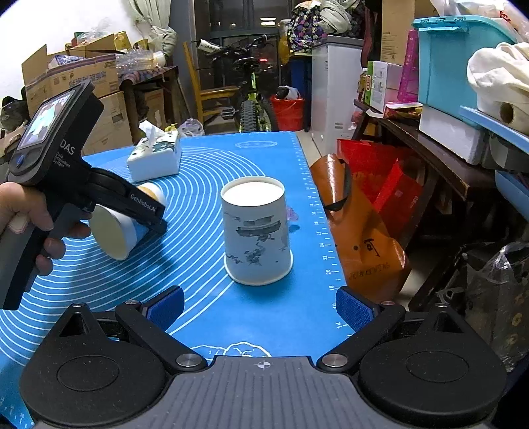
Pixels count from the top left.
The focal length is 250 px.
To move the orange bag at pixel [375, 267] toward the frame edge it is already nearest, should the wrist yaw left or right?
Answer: left
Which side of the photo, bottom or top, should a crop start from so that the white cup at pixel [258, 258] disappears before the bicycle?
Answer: bottom
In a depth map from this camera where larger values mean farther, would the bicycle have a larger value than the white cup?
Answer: yes
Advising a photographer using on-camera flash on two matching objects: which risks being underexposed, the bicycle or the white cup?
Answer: the bicycle
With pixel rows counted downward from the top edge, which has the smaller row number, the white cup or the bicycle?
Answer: the bicycle
